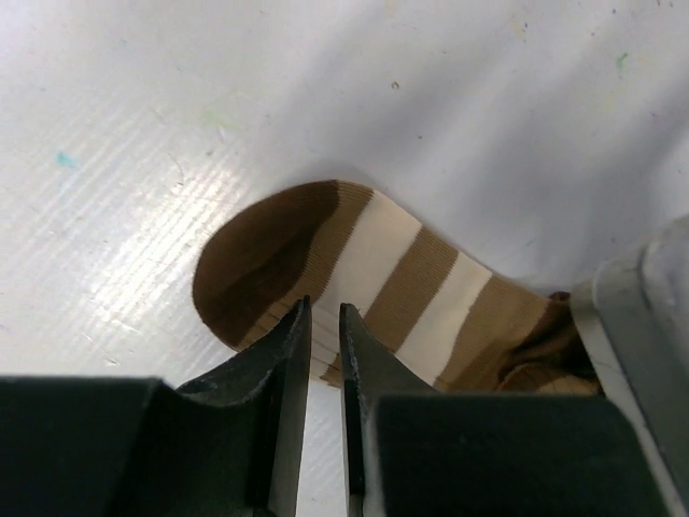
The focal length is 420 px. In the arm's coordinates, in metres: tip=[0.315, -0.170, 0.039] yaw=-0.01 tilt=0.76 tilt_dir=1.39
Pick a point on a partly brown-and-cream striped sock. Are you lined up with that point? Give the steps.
Partly brown-and-cream striped sock: at (331, 241)
Spot straight below the gripper: (319, 295)
Offset right in the image ≈ 0.005 m
Offset up in the image ≈ 0.022 m
Image right, in the arm's axes = (cos(yaw), sin(yaw)) = (cos(-0.01), sin(-0.01)) = (1.000, -0.010)
Image up, in the arm's axes = (-sin(yaw), cos(yaw)) = (0.010, 1.000)
Move = offset right × image right + offset up × image up = 0.005 × (1.000, -0.010) + 0.022 × (0.010, 1.000) = (0.005, 0.022) m
Goal = tip + move = (0.315, -0.170) + (0.005, 0.022) = (0.320, -0.148) m
Distance to move = √(0.005² + 0.022²) = 0.023 m
Lined up (within 0.02 m)? 0.023 ≥ 0.02, so no
